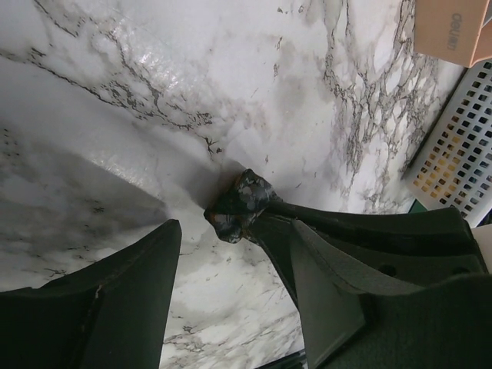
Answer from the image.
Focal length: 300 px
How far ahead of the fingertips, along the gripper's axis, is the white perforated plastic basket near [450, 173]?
Along where the gripper points, the separation between its tips and the white perforated plastic basket is 17.1 centimetres.
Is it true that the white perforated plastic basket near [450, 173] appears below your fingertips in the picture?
No.
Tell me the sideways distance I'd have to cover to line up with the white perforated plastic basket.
To line the gripper up with the white perforated plastic basket, it needs to move 25.8 centimetres to the right.
